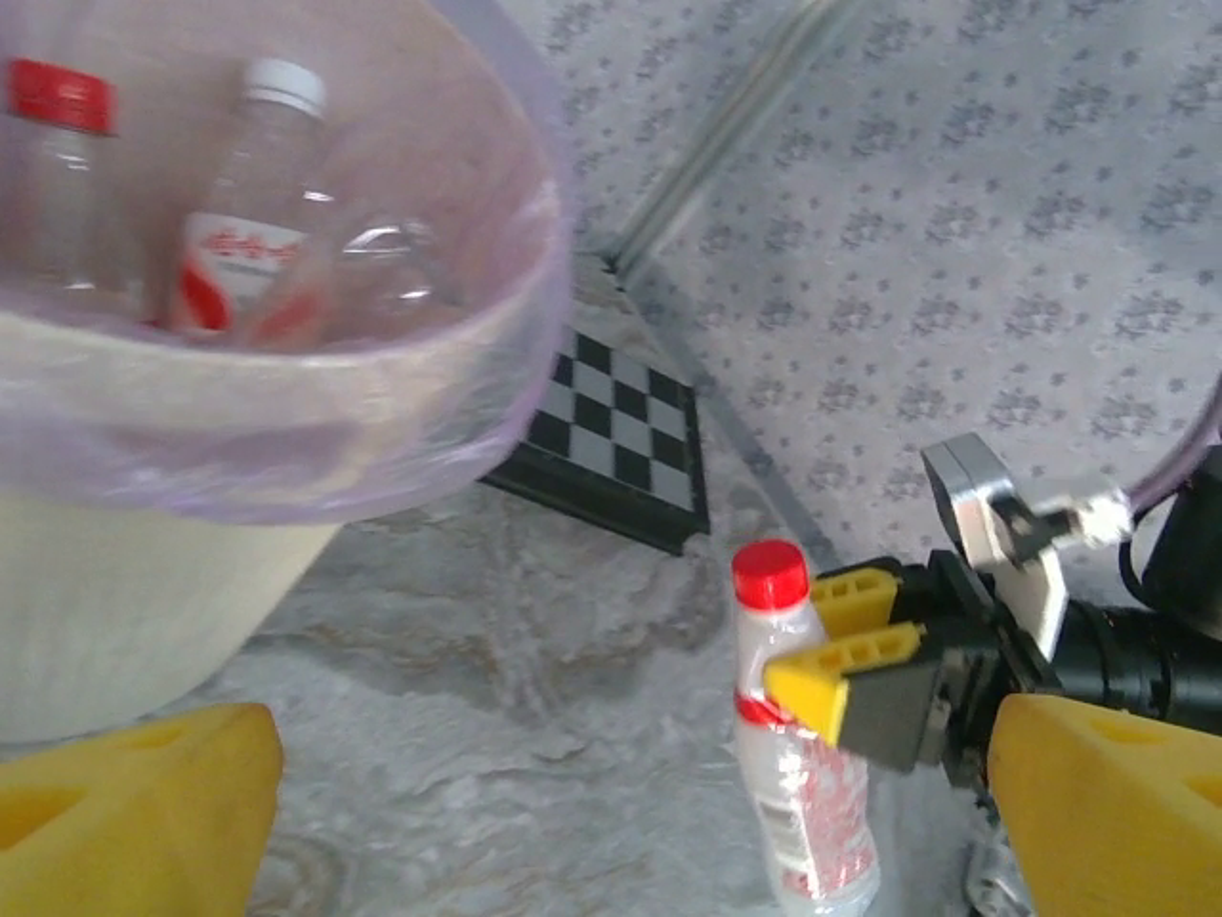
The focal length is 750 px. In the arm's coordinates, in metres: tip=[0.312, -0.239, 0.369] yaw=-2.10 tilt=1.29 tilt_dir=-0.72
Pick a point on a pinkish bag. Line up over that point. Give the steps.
Pinkish bag: pixel (480, 409)
Where the gripper would land: below the image
Gap right in the image ≈ -0.009 m
Gap up in the image ≈ 0.115 m
Image right, in the arm's axes = (cos(yaw), sin(yaw)) = (cos(-2.10), sin(-2.10)) = (-0.505, -0.863)
Image up, in the arm's axes = (-sin(yaw), cos(yaw)) = (0.863, -0.505)
Move = gap right × image right + gap up × image up = -0.009 × (-0.505, -0.863) + 0.115 × (0.863, -0.505) = (0.104, -0.050) m
New position = tip + move = (0.312, -0.239) + (0.104, -0.050) = (0.416, -0.289) m
Length of the move = √(0.104² + (-0.050)²) = 0.115 m
Lined up to begin with (within 0.02 m)? 0.115 ≥ 0.02, so no
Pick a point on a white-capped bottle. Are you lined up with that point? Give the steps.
White-capped bottle: pixel (258, 213)
Where the gripper would land: below the image
Gap right in the image ≈ -0.098 m
Gap up in the image ≈ 0.245 m
Image right, in the arm's axes = (cos(yaw), sin(yaw)) = (cos(-2.10), sin(-2.10)) = (-0.505, -0.863)
Image up, in the arm's axes = (-sin(yaw), cos(yaw)) = (0.863, -0.505)
Move = gap right × image right + gap up × image up = -0.098 × (-0.505, -0.863) + 0.245 × (0.863, -0.505) = (0.261, -0.039) m
New position = tip + move = (0.312, -0.239) + (0.261, -0.039) = (0.573, -0.278) m
Length of the move = √(0.261² + (-0.039)²) = 0.264 m
Lined up (within 0.02 m)? 0.264 ≥ 0.02, so no
